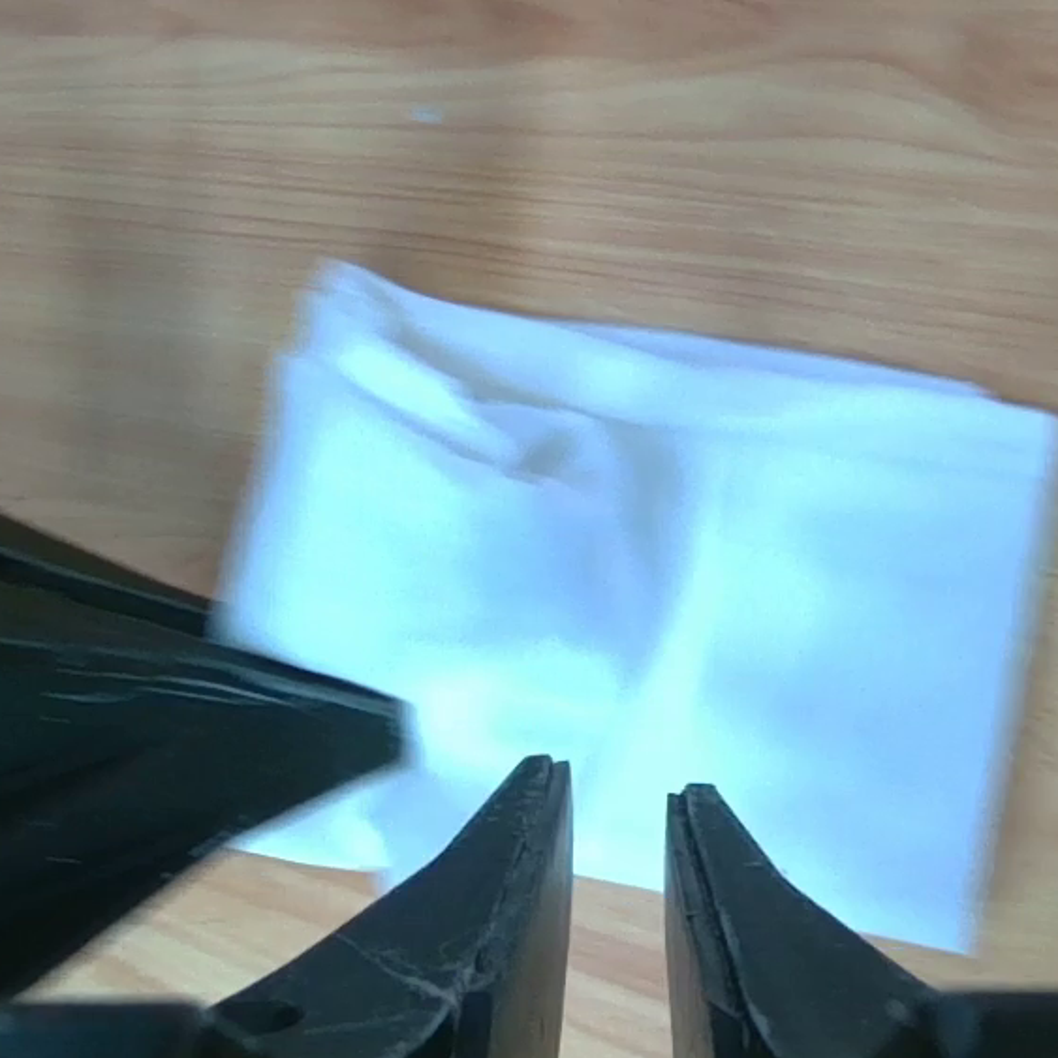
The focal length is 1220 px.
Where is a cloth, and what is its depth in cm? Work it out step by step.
Location: (662, 547)
Edges: (578, 871), (679, 334)
Apparent size = sqrt((679 - 578)**2 + (871 - 334)**2) = 546 px
Physical size ~ 8.4 cm
Depth = focal length * physical size / apparent size = 1220 * 8.4 / 546 = 18.8 cm
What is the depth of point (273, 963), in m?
0.223
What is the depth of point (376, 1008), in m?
0.079
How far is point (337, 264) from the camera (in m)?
0.186
